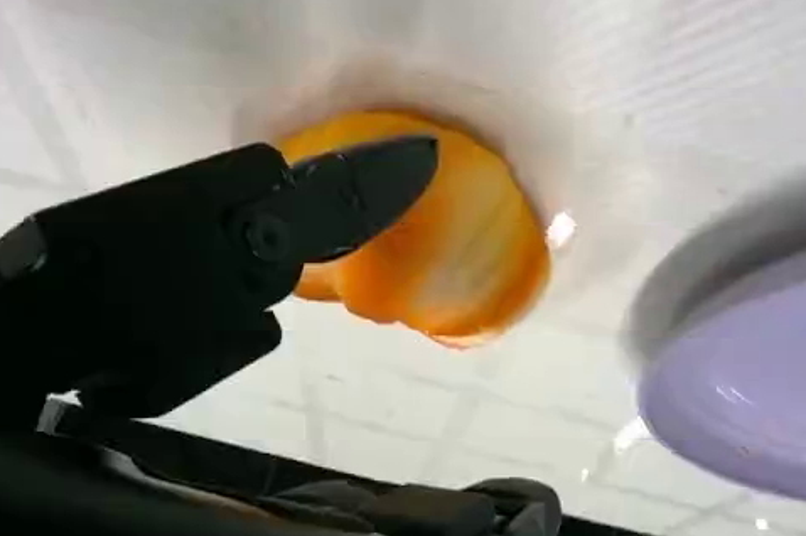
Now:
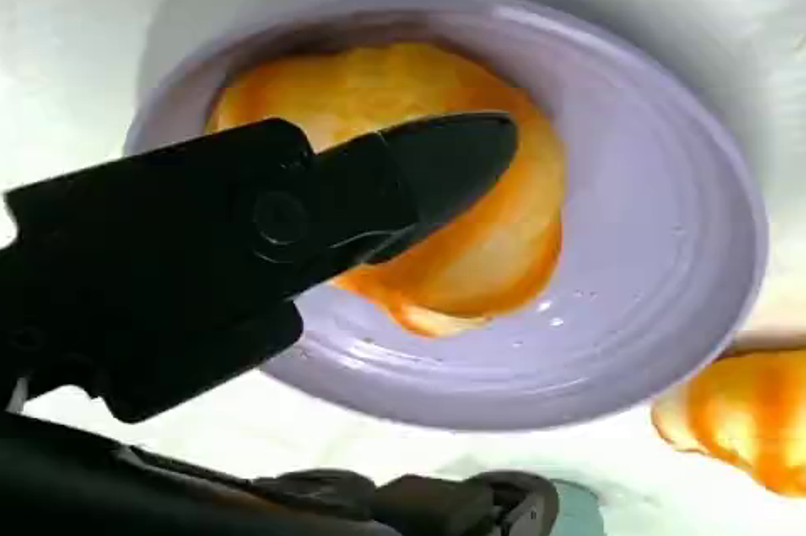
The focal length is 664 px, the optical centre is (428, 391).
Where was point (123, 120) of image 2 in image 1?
[630, 296]
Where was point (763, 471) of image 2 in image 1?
out of view
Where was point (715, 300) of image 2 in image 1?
out of view
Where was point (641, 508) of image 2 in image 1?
out of view
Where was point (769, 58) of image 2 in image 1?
out of view
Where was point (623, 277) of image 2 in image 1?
out of view
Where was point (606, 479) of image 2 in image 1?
out of view
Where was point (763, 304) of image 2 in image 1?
out of view
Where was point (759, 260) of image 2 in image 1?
out of view
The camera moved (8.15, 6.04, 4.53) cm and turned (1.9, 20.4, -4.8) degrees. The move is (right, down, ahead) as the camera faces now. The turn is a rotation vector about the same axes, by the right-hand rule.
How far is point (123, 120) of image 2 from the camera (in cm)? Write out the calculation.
Same point in image 1: (630, 296)
Lens distortion: small
Without the rotation = (630, 296) rotated by (-1.9, -20.4, 4.8) degrees = (394, 329)
Parallax in x = 394 - 123 = 271 px
Pixels from centre = 394 - 428 = -34 px
Depth = (focal length * move right - pixels from centre * move ahead) / parallax = (664 * 8.15 - (-34) * 4.53) / 271 = (5411.6 - (-154.02)) / 271 = 5565.62 / 271 = 20.5 cm
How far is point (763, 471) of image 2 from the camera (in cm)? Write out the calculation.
Same point in image 1: out of view, so can't triangulate
Depth by eye ≈ 26.6 cm
